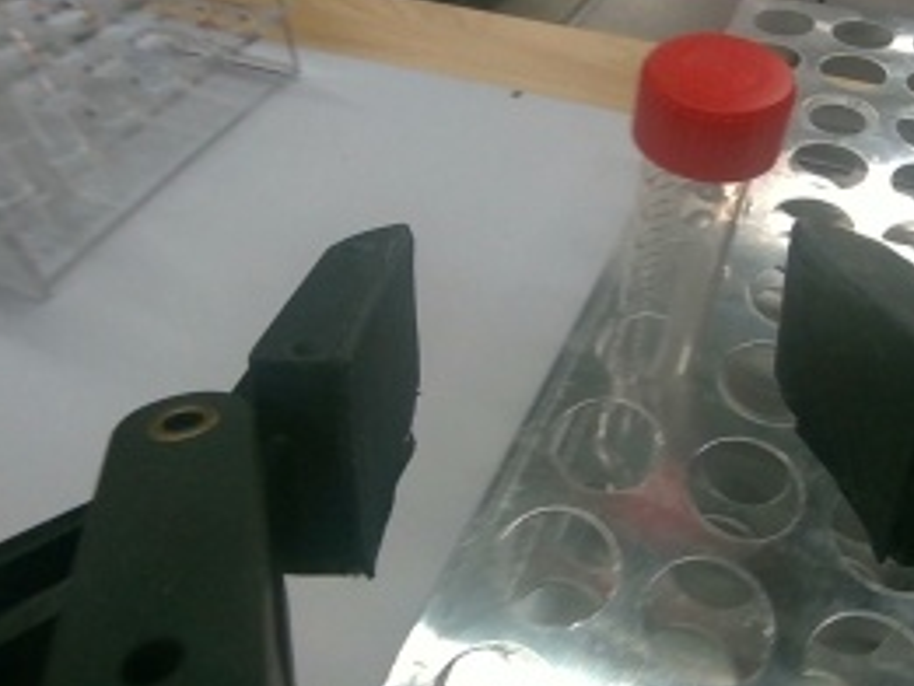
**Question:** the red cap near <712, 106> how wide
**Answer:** About 2 centimetres, judging by the image.

